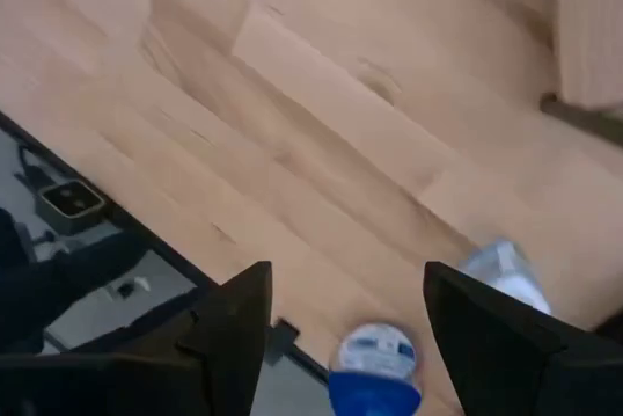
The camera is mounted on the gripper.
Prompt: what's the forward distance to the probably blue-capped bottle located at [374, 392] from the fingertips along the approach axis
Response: 0.109 metres

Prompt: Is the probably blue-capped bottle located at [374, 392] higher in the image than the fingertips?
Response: no

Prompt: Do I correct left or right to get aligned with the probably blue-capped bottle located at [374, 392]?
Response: right

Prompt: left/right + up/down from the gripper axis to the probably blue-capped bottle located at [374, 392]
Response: right: 0.031 metres, then down: 0.158 metres

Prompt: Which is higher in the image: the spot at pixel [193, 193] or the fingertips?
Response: the spot at pixel [193, 193]

